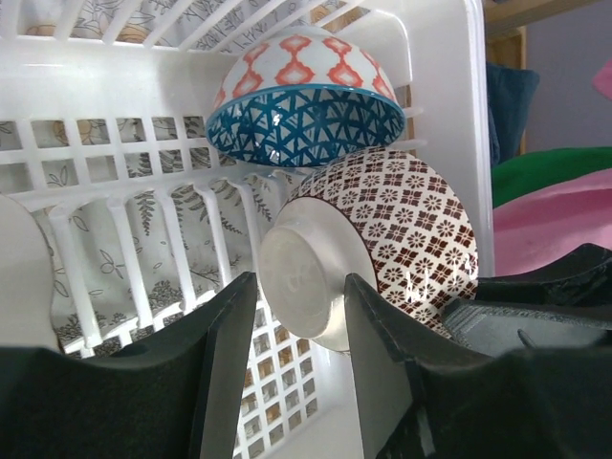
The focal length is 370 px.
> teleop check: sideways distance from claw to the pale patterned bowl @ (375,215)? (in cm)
Right 3.1 cm.
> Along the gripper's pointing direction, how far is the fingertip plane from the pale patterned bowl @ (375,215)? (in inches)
0.9 in.
